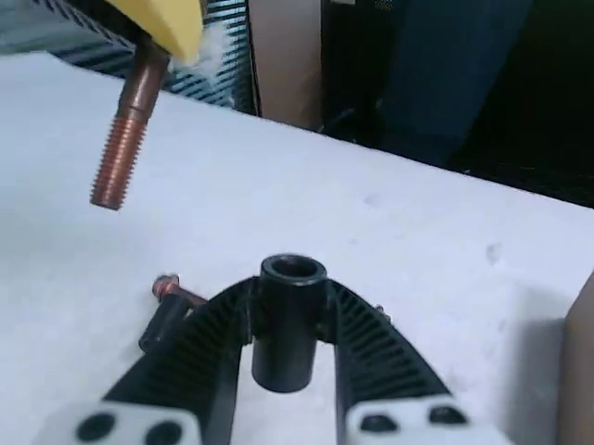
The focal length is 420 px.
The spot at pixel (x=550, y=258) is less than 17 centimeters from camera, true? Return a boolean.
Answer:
False
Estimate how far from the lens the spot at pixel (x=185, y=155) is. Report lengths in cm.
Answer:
About 44.8 centimeters from the camera.
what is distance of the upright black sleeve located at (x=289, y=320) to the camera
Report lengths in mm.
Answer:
Roughly 123 millimeters from the viewpoint.
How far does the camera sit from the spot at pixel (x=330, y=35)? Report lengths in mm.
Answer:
It's about 1319 millimeters away.
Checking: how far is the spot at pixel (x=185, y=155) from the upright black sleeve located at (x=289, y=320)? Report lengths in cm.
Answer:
About 36.2 centimeters.
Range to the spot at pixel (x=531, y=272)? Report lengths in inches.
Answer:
Estimated at 12.1 inches.
